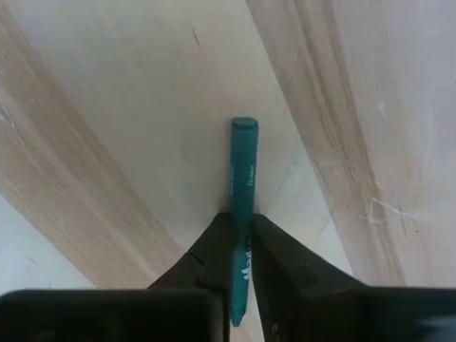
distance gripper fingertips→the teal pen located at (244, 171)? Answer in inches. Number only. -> 1.0
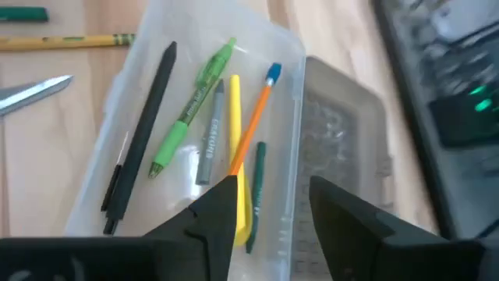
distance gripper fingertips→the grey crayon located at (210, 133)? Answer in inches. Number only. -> 4.0
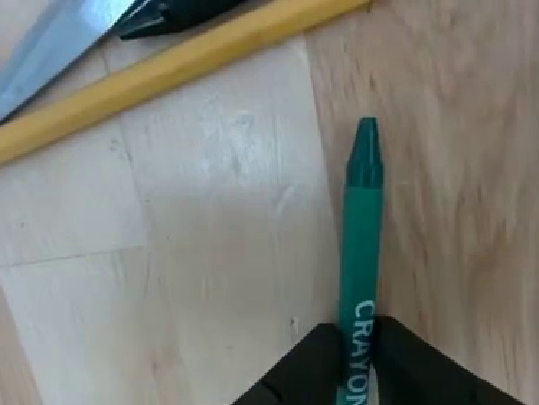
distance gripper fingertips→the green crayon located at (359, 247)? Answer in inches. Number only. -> 1.4
